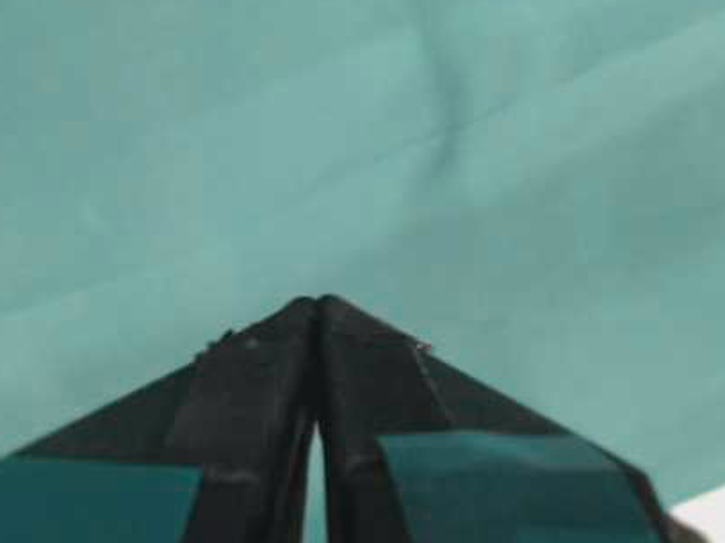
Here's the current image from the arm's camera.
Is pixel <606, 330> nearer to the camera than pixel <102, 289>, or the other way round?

It looks like pixel <102, 289> is nearer.

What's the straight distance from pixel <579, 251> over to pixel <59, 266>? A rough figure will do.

Straight line: 8 inches.

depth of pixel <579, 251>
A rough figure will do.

Approximately 19 inches.

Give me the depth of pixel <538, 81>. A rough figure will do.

Estimated at 17 inches.

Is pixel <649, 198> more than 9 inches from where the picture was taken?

Yes.

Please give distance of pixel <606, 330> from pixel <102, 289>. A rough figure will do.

approx 8 inches

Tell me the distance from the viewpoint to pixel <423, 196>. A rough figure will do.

It's about 17 inches away.

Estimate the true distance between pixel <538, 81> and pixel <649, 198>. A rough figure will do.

Around 3 inches, point to point.

